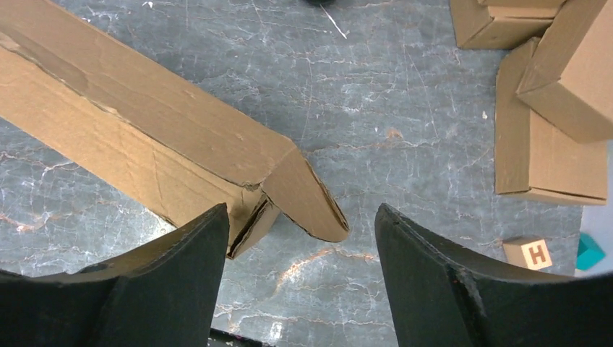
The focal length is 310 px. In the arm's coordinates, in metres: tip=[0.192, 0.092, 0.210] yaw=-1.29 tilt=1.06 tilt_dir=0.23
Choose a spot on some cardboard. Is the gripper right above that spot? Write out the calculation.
Cardboard: pixel (183, 153)
Where the gripper would land: (300, 210)
Gap right in the image ≈ -0.053 m
Gap up in the image ≈ 0.023 m
Image right, in the arm's axes = (cos(yaw), sin(yaw)) = (cos(-1.29), sin(-1.29)) = (0.277, -0.961)
Image up, in the arm's axes = (-sin(yaw), cos(yaw)) = (0.961, 0.277)
Move = gap right · image right + gap up · image up = -0.053 · (0.277, -0.961) + 0.023 · (0.961, 0.277) = (0.007, 0.057) m
Goal = tip + move = (0.192, 0.092) + (0.007, 0.057) = (0.199, 0.149) m
Distance to move = √(0.007² + 0.057²) = 0.057 m
Lined up (within 0.02 m)? 0.057 ≥ 0.02, so no
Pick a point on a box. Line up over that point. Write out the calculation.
Box: pixel (550, 169)
Where the gripper would land: (300, 210)
Gap right in the image ≈ 0.282 m
Gap up in the image ≈ 0.054 m
Image right, in the arm's axes = (cos(yaw), sin(yaw)) = (cos(-1.29), sin(-1.29)) = (0.277, -0.961)
Image up, in the arm's axes = (-sin(yaw), cos(yaw)) = (0.961, 0.277)
Move = gap right · image right + gap up · image up = 0.282 · (0.277, -0.961) + 0.054 · (0.961, 0.277) = (0.130, -0.256) m
Goal = tip + move = (0.192, 0.092) + (0.130, -0.256) = (0.322, -0.164) m
Distance to move = √(0.130² + (-0.256)²) = 0.287 m
Lined up already (within 0.02 m)? 0.287 ≥ 0.02, so no
